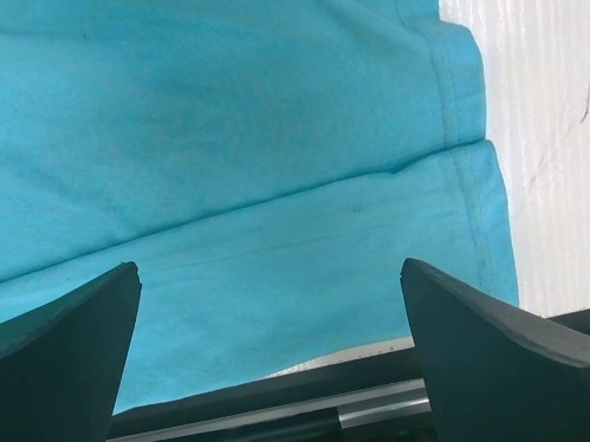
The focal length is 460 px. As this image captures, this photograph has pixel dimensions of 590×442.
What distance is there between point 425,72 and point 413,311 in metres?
0.119

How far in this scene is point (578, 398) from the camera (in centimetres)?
6.6

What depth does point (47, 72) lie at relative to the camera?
0.672ft

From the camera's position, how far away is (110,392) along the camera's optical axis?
0.121 meters

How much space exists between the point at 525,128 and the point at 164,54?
173mm

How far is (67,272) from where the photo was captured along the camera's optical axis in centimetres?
23.5

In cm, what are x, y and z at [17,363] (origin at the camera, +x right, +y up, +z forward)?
(-4.8, -2.5, 7.7)

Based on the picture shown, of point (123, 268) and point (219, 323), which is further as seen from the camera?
point (219, 323)

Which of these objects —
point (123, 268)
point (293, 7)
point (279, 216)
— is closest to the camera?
point (123, 268)

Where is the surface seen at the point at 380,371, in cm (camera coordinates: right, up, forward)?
(5.2, -9.2, 28.3)

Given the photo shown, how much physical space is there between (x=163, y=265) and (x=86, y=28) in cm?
11.8

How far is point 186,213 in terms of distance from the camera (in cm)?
22.9

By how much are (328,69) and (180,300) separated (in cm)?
14.1

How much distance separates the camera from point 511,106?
0.719 feet

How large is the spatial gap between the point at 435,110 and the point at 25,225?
21.8 centimetres

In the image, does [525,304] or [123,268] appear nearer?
[123,268]

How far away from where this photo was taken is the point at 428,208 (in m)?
0.235

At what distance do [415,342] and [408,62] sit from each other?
0.420ft

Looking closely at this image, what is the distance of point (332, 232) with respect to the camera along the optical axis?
0.237m

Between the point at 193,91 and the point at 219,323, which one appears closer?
the point at 193,91

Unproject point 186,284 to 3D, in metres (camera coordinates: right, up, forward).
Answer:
(-0.058, -0.034, 0.244)

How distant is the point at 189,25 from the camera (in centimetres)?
19.7

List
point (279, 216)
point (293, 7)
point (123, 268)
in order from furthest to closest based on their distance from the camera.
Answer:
point (279, 216) > point (293, 7) > point (123, 268)
